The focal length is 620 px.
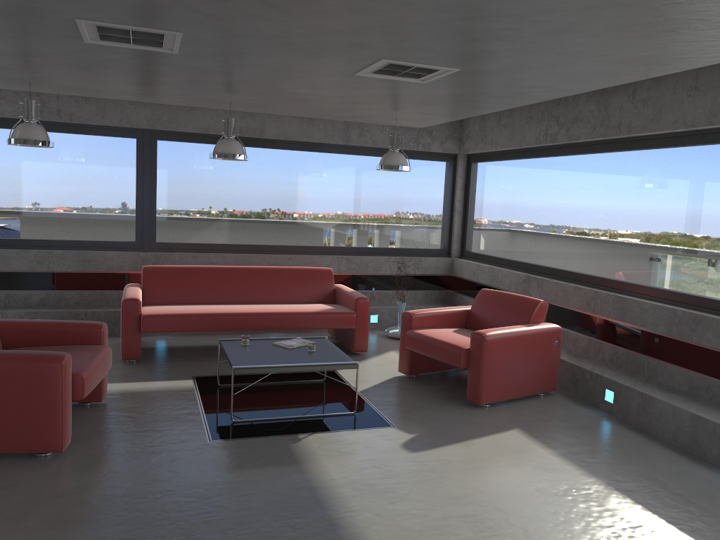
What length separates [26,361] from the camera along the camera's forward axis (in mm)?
3884

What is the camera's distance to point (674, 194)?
5513 millimetres

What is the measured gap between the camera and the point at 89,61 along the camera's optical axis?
454cm

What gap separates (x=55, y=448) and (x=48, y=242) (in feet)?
13.5

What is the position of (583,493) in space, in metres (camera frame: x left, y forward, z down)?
(-1.38, 3.87, 1.39)

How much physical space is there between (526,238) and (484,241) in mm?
999

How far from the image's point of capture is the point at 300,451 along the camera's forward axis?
14.1ft

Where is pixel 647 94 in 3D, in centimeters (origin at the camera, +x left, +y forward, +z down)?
(-257, 558, -157)

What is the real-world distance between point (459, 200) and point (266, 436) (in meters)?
5.39

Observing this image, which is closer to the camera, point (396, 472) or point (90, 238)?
point (396, 472)

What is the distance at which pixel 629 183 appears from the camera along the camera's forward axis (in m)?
6.02

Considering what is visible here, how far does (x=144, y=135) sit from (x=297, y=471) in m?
5.14

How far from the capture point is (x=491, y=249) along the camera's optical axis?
27.5 ft

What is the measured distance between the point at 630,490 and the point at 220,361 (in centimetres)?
408

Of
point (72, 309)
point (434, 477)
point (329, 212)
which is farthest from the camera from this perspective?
point (329, 212)

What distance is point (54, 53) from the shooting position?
4.33m

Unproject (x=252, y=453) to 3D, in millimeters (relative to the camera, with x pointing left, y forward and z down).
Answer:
(729, 4213, 1242)

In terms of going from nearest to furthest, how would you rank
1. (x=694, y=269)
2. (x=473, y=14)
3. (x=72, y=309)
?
(x=473, y=14)
(x=694, y=269)
(x=72, y=309)

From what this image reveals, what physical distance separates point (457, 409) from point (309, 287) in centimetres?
278

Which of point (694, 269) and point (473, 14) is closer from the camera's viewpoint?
point (473, 14)

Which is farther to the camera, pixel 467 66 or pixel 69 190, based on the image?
pixel 69 190

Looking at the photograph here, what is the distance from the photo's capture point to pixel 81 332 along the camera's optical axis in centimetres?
486

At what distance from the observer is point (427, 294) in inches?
354
